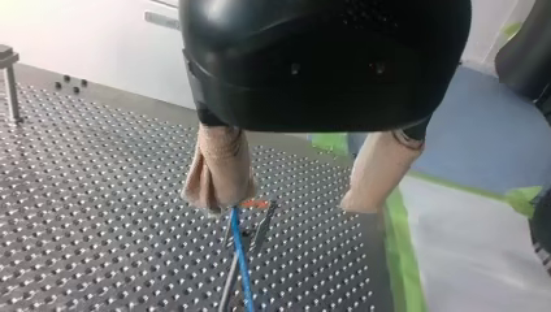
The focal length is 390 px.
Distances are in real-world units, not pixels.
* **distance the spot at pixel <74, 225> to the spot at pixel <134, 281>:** 10.2 centimeters
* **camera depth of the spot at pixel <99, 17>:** 101.6 centimeters
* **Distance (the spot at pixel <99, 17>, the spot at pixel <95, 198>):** 71.5 centimeters
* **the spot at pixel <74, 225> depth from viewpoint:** 44.9 centimeters
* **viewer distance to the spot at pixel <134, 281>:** 41.4 centimeters
